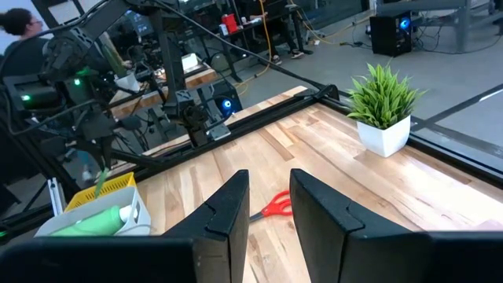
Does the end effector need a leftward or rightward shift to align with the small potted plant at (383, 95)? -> right
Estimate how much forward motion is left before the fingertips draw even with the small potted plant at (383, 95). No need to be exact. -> 0.34 m
